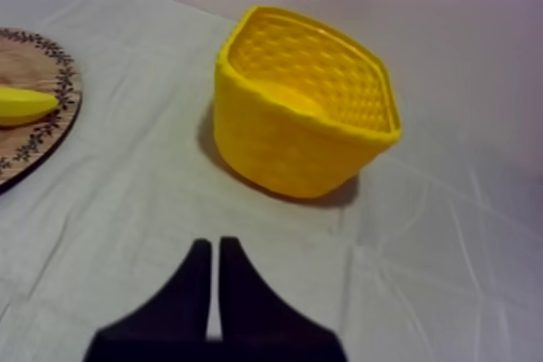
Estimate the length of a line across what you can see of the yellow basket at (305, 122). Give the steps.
Real size ≈ 15.8 cm
Opposite edges: (218, 58), (375, 156)
Apparent size = √((375 - 218)² + (156 - 58)²) = 185 px
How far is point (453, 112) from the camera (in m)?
0.606
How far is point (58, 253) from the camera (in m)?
0.260
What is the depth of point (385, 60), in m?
0.584
